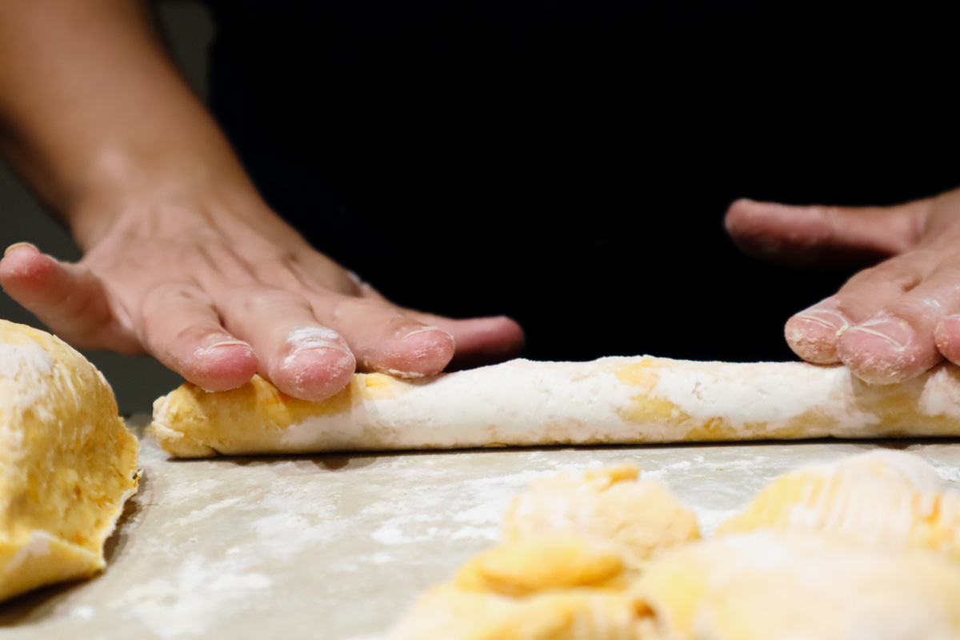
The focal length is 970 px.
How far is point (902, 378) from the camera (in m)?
0.23
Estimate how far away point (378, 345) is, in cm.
25.0
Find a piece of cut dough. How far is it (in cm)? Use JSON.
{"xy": [605, 511], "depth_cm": 17.7}
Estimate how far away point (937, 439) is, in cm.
24.3
